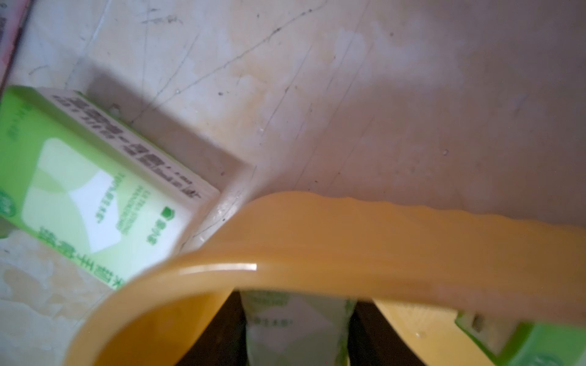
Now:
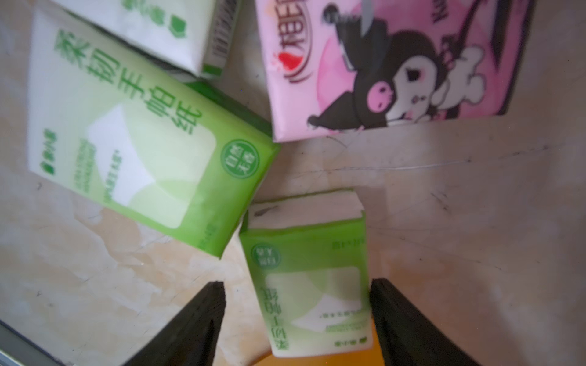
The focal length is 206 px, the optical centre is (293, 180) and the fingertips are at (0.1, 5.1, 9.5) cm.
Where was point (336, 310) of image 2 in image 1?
[100, 200]
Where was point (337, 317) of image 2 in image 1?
[109, 207]
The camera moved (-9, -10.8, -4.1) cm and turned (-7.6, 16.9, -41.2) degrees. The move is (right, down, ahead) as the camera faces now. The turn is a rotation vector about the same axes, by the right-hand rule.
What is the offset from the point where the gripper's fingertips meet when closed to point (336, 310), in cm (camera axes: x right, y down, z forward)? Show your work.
Same point in image 1: (100, 200)
Lens distortion: small
Corrected for the turn = (100, 200) rotated by (7.6, -16.9, 41.2) degrees = (-4, -49)
Disparity in y = -49 - 310 = -359 px
Pixels from centre = -49 - 180 = -229 px
Depth = (focal length · move down - pixels from centre · move ahead) / disparity = (206 · (-10.8) - (-229) · (-4.1)) / (-359) = (-2224.8 - 938.9) / (-359) = -3163.7 / (-359) = 8.8 cm
Right of the camera ≈ 1.8 cm
Down from the camera ≈ 5.2 cm
From the fingertips = (right, down, depth) - fingertips = (1.8, 5.2, 8.8) - (0.1, 5.1, 9.5) = (1.7, 0.1, -0.7) cm
Would the fingertips close on that exact spot? yes
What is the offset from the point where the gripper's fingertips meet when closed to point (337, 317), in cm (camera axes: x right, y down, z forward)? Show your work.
Same point in image 1: (109, 207)
Lens distortion: small
Corrected for the turn = (109, 207) rotated by (7.6, -16.9, 41.2) degrees = (5, -28)
Disparity in y = -28 - 317 = -345 px
Pixels from centre = -28 - 180 = -208 px
Depth = (focal length · move down - pixels from centre · move ahead) / disparity = (206 · (-10.8) - (-208) · (-4.1)) / (-345) = (-2224.8 - 852.8) / (-345) = -3077.6 / (-345) = 8.9 cm
Right of the camera ≈ 1.9 cm
Down from the camera ≈ 5.5 cm
From the fingertips = (right, down, depth) - fingertips = (1.9, 5.5, 8.9) - (0.1, 5.1, 9.5) = (1.8, 0.4, -0.6) cm
Would the fingertips close on that exact spot? yes
